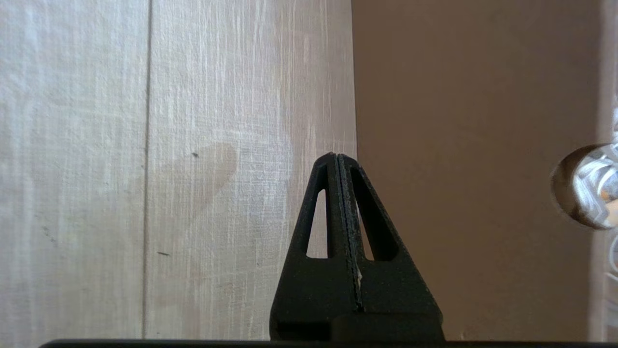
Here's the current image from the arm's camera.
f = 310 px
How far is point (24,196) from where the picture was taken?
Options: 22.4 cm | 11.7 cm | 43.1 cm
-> 11.7 cm
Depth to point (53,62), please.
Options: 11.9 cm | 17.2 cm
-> 11.9 cm
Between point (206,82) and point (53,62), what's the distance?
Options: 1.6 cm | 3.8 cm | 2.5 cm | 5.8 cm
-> 5.8 cm
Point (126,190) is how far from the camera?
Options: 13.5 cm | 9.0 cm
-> 13.5 cm
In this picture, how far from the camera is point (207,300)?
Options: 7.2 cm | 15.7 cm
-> 15.7 cm
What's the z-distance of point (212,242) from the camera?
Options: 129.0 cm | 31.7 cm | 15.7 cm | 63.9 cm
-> 15.7 cm
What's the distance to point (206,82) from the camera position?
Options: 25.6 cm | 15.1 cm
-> 15.1 cm
